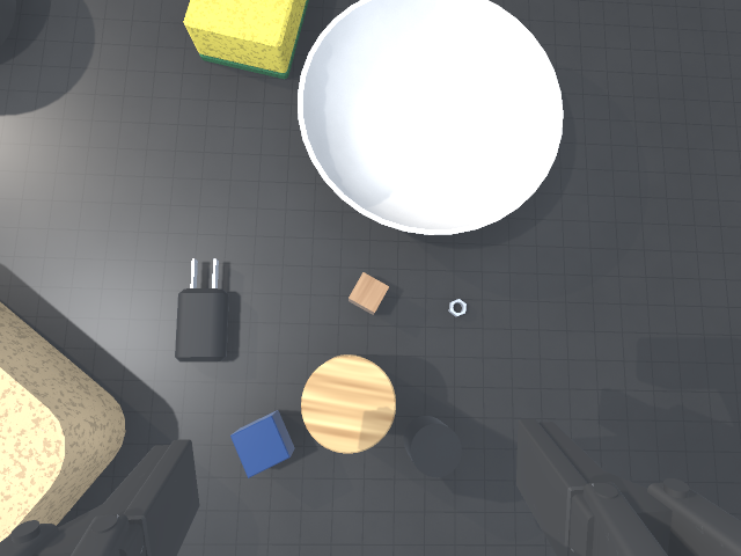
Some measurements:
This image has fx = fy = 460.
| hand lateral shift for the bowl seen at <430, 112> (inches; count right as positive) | +2.1 |
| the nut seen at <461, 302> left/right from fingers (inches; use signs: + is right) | +2.7 |
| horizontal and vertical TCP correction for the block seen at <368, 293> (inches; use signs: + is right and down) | (+0.4, -0.5) |
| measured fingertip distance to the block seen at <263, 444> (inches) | 5.6 |
